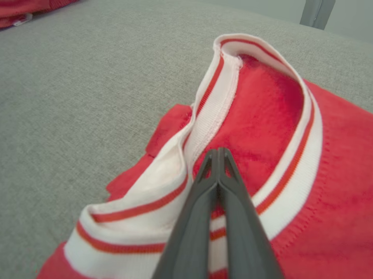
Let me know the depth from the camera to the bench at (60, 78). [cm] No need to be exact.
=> about 19 centimeters
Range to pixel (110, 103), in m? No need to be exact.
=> about 0.16 meters
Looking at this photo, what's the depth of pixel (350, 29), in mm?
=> about 445 millimeters
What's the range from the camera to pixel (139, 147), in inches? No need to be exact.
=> about 5 inches
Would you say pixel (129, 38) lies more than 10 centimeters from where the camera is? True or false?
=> true
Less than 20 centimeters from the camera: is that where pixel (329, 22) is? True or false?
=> false
